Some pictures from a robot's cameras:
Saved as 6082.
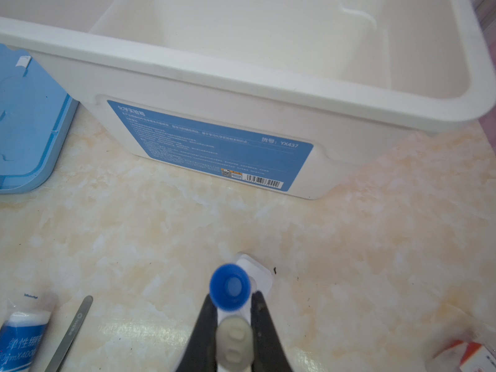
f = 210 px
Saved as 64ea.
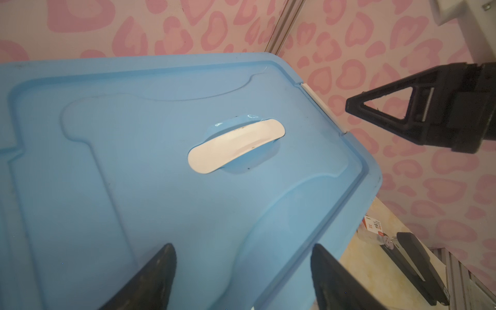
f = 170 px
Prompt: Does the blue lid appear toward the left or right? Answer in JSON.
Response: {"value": "left"}

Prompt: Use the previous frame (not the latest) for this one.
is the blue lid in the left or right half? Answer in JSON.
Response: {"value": "left"}

